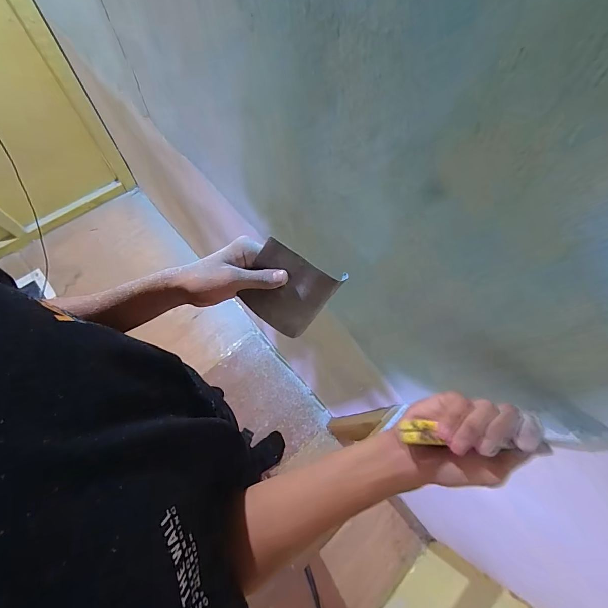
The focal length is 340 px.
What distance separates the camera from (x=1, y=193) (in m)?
1.524

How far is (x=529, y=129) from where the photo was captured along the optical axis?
0.669 feet

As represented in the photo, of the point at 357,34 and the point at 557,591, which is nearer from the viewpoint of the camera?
the point at 357,34

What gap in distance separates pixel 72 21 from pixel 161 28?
0.992ft

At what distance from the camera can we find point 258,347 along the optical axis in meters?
1.585

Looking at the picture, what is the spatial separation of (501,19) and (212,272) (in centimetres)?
28.7

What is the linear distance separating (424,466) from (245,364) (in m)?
1.309

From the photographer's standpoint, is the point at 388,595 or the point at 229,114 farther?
the point at 388,595

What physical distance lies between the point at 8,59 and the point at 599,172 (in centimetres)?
165.6

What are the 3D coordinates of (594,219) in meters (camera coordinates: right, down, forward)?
(0.176, -0.052, 0.212)

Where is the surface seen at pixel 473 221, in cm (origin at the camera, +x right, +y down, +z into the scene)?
(13.6, -6.8, 27.6)

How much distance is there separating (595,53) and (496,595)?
4.230 feet

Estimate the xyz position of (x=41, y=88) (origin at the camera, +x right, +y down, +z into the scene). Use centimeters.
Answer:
(-101.2, -83.1, 119.7)

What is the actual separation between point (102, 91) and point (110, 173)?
46.0cm

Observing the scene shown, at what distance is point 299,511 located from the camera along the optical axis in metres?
0.370

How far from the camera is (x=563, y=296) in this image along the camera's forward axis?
0.844 ft

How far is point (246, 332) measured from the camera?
5.216 ft

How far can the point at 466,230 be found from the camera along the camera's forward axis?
0.288 meters

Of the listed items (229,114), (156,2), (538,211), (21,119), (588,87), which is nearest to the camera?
(588,87)

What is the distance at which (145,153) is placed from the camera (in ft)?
5.269

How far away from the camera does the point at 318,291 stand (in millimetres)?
359

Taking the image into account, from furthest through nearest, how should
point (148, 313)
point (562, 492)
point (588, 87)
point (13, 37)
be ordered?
point (13, 37), point (562, 492), point (148, 313), point (588, 87)

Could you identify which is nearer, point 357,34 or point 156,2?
point 357,34
